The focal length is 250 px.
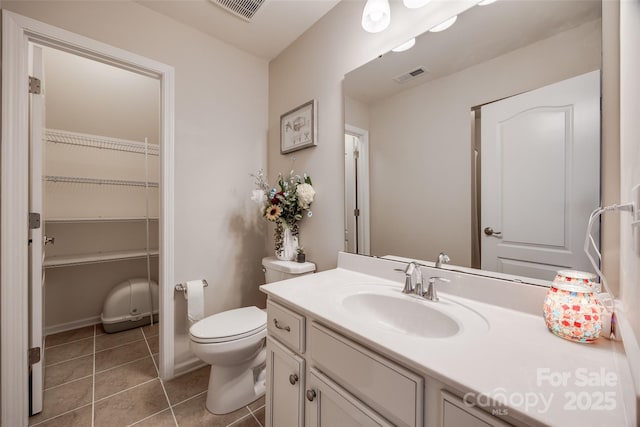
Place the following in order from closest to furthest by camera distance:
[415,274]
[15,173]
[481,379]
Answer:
1. [481,379]
2. [415,274]
3. [15,173]

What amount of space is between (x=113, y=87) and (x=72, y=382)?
99.0 inches

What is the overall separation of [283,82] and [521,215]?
1.84 meters

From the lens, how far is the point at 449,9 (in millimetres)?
1095

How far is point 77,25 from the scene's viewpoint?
4.56ft

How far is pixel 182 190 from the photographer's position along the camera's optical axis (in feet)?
5.68

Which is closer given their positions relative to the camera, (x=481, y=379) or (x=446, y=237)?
(x=481, y=379)

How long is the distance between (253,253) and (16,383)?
4.55 feet

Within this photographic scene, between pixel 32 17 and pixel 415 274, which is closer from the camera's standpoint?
pixel 415 274

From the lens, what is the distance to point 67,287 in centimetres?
229

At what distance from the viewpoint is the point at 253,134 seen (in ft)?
6.86

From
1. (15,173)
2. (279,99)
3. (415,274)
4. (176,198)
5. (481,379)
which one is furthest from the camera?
(279,99)

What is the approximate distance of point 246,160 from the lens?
205 cm

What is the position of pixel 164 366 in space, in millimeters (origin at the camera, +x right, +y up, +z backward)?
(-1030, -1014, -1665)

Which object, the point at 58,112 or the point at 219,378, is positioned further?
the point at 58,112

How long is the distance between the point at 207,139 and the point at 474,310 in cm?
189

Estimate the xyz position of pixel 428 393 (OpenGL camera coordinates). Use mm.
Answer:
(258, -428, -597)

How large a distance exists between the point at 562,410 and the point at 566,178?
71 centimetres

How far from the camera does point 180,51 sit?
1.73 meters

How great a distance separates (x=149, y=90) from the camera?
2.62 m

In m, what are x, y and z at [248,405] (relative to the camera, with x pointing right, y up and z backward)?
(-0.43, -1.15, -1.50)

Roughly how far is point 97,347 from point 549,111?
319cm

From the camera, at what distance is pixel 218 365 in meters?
1.42
